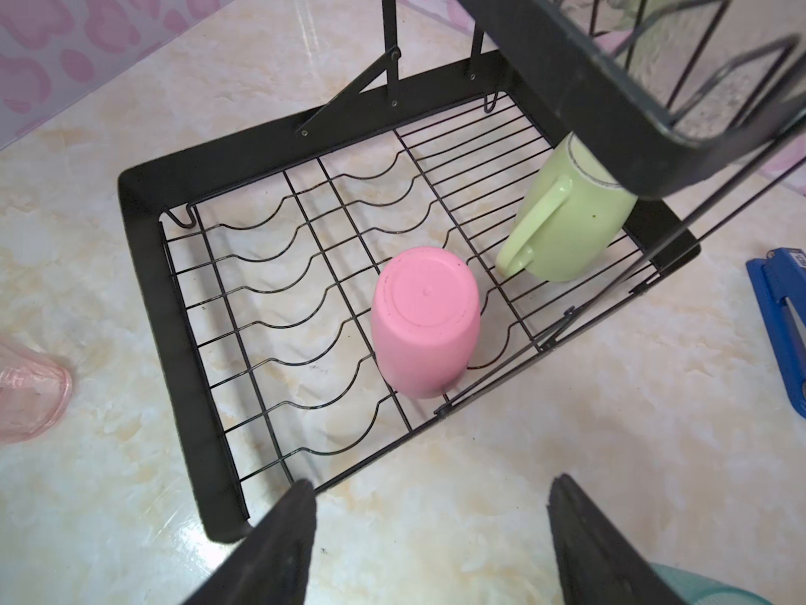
Query: If the solid pink plastic cup @ [423, 319] started tipping sideways toward the pale-green handled mug @ [572, 225], which side of the solid pink plastic cup @ [423, 319], left or right as the camera sees it, would need a brace?
Result: right
Query: So that the arms' paths don't cross, which object should the right-hand arm in the image handle, the pale-green handled mug @ [572, 225] or the solid pink plastic cup @ [423, 319]?
Result: the pale-green handled mug
